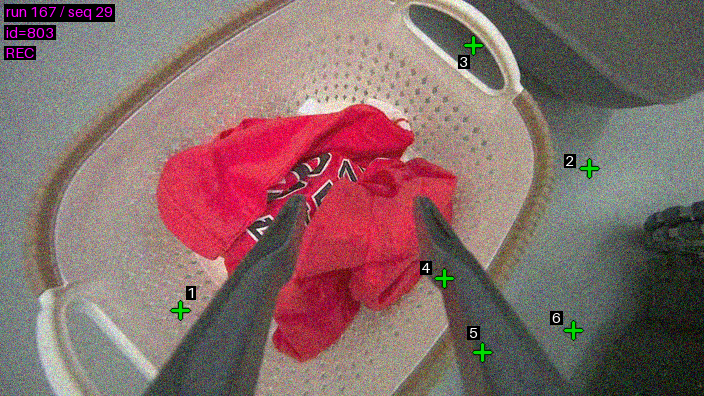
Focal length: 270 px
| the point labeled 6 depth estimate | 32.5 cm |
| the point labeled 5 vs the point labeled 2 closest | The point labeled 5 |
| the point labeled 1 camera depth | 19.8 cm |
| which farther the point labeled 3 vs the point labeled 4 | The point labeled 3 |
